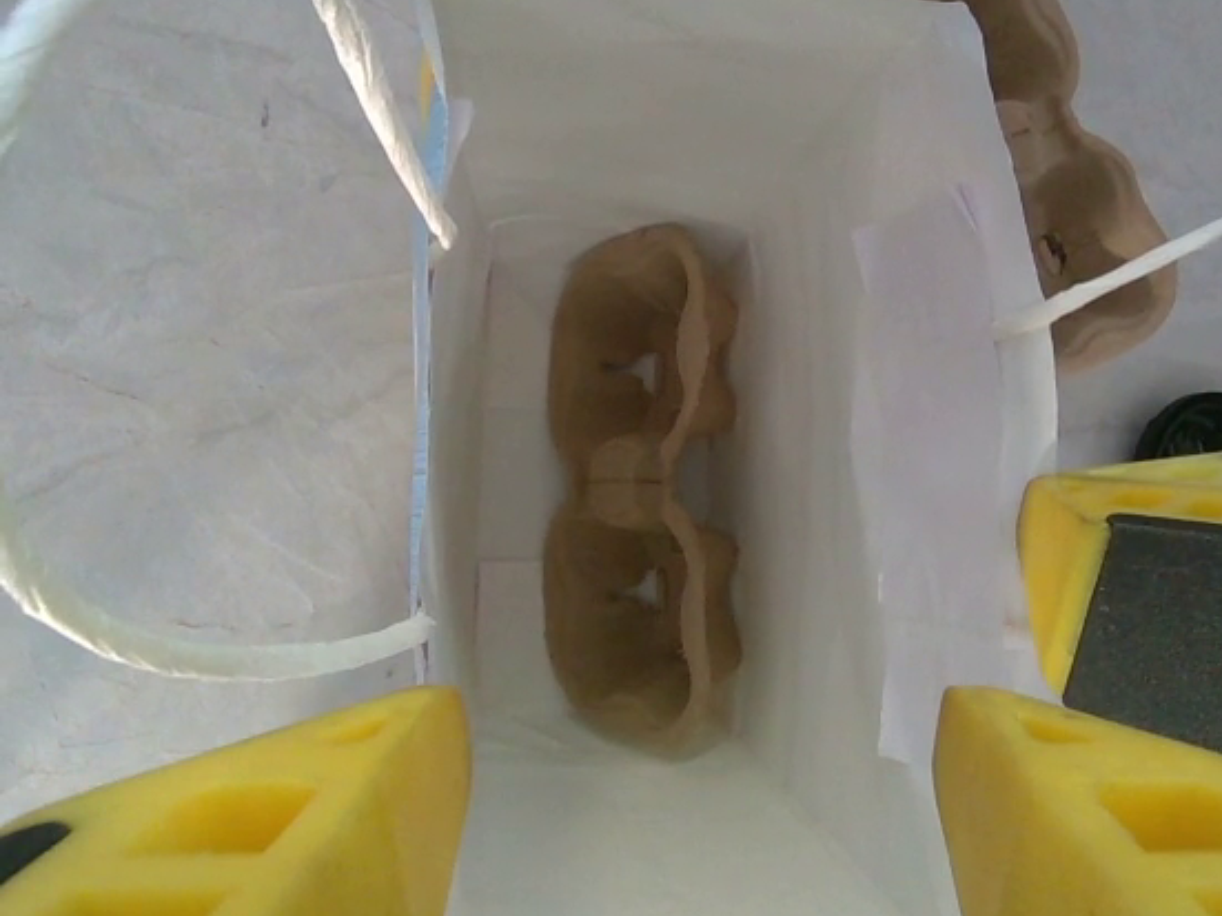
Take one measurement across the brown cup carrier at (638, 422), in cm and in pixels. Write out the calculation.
True size ≈ 21.8 cm
Endpoints: (636, 232), (643, 746)
Size in pixels = sqrt((643 - 636)^2 + (746 - 232)^2) = 514 px
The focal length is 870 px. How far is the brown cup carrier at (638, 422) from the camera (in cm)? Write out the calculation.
Distance = focal length * true size / size in pixels = 870 * 21.8 / 514 = 36.9 cm
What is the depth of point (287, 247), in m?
0.40
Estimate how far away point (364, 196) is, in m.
0.41
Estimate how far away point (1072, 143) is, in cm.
40.3
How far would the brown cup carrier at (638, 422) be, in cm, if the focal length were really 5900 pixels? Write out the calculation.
Distance = focal length * true size / size in pixels = 5900 * 21.8 / 514 = 250.2 cm
